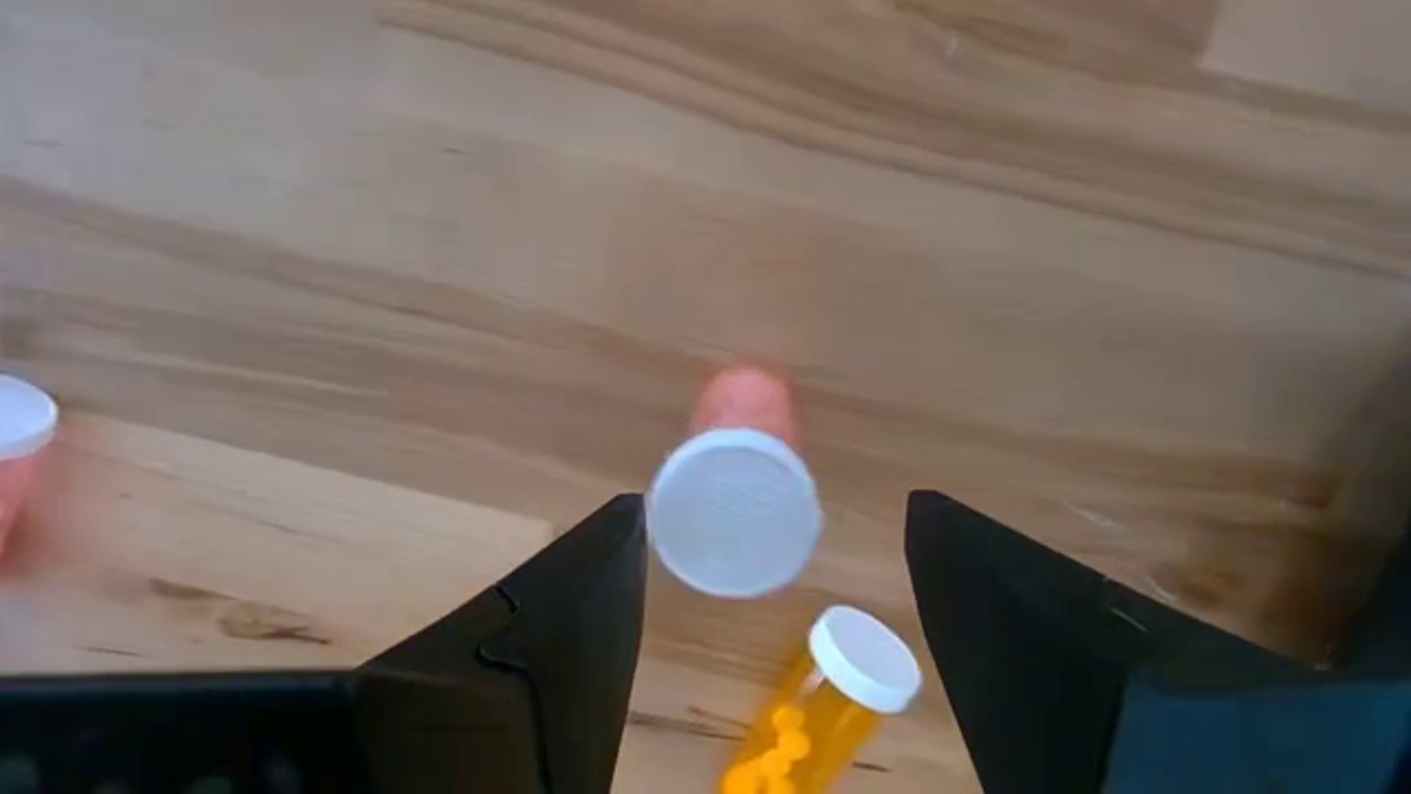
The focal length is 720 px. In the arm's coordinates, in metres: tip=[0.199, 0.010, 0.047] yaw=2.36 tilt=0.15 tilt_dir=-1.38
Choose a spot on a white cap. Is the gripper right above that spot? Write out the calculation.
White cap: pixel (733, 497)
Spot straight below the gripper: (789, 518)
Gap right in the image ≈ -0.008 m
Gap up in the image ≈ 0.004 m
Image right, in the arm's axes = (cos(yaw), sin(yaw)) = (cos(2.36), sin(2.36)) = (-0.710, 0.704)
Image up, in the arm's axes = (-sin(yaw), cos(yaw)) = (-0.704, -0.710)
Move = gap right × image right + gap up × image up = -0.008 × (-0.710, 0.704) + 0.004 × (-0.704, -0.710) = (0.003, -0.008) m
Target = tip + move = (0.199, 0.010) + (0.003, -0.008) = (0.202, 0.002) m
Distance to move = √(0.003² + (-0.008)²) = 0.009 m
Lined up (within 0.02 m)? 0.009 < 0.02, so yes
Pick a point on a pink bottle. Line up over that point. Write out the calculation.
Pink bottle: pixel (27, 406)
Spot straight below the gripper: (789, 518)
Gap right in the image ≈ -0.192 m
Gap up in the image ≈ -0.004 m
Image right, in the arm's axes = (cos(yaw), sin(yaw)) = (cos(2.36), sin(2.36)) = (-0.710, 0.704)
Image up, in the arm's axes = (-sin(yaw), cos(yaw)) = (-0.704, -0.710)
Move = gap right × image right + gap up × image up = -0.192 × (-0.710, 0.704) + (-0.004) × (-0.704, -0.710) = (0.139, -0.132) m
Target = tip + move = (0.199, 0.010) + (0.139, -0.132) = (0.338, -0.122) m
Distance to move = √(0.139² + (-0.132)²) = 0.192 m
Lined up before the move (within 0.02 m)? 0.192 ≥ 0.02, so no
